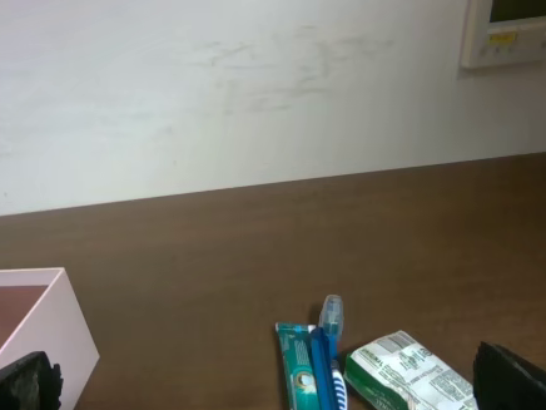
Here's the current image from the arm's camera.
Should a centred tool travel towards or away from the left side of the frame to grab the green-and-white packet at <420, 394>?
Away from.
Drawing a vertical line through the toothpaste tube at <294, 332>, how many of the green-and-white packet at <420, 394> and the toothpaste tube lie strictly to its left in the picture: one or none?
None.
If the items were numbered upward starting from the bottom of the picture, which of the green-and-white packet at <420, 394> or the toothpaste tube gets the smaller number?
The green-and-white packet.
